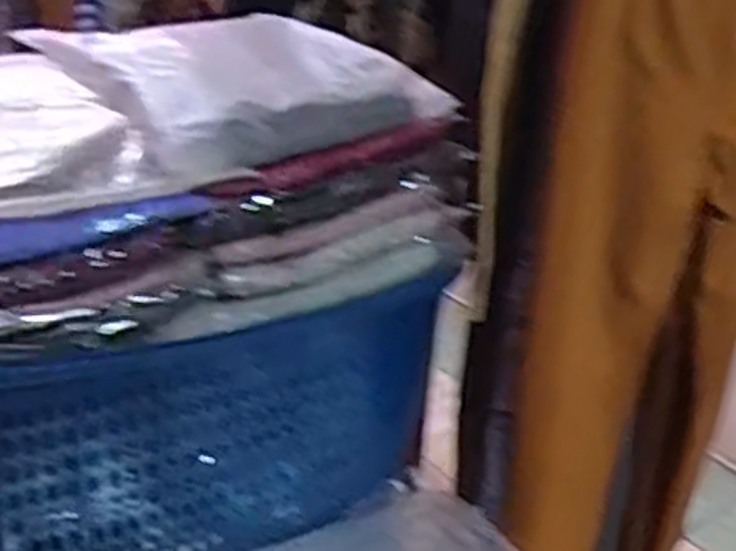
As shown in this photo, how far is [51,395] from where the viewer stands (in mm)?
758

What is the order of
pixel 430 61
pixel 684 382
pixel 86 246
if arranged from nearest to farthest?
1. pixel 86 246
2. pixel 684 382
3. pixel 430 61

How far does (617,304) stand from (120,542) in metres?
0.507

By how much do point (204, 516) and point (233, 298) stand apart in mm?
215

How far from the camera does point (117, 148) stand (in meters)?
0.766

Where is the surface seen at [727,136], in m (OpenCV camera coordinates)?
(0.346, -0.134, 0.922)

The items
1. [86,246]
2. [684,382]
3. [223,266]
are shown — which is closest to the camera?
[86,246]

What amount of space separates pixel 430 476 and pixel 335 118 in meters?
0.702

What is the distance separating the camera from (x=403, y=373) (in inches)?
38.08

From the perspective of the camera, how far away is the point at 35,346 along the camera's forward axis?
0.740m

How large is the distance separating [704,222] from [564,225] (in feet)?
0.630

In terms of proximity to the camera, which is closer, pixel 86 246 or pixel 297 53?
pixel 86 246

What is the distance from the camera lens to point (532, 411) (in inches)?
36.45

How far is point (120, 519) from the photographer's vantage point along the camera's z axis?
0.835 m

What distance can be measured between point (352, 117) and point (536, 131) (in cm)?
16.3

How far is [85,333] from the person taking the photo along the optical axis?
30.03 inches

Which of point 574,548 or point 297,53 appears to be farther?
point 574,548

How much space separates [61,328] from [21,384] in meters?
0.052

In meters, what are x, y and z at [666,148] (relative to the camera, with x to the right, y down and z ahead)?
(0.273, -0.116, 0.876)

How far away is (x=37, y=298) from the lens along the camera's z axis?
2.415 ft

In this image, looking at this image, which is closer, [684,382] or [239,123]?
[239,123]

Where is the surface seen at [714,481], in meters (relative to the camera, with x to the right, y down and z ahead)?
(0.853, 0.507, 2.318)

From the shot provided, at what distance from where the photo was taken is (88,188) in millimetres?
730
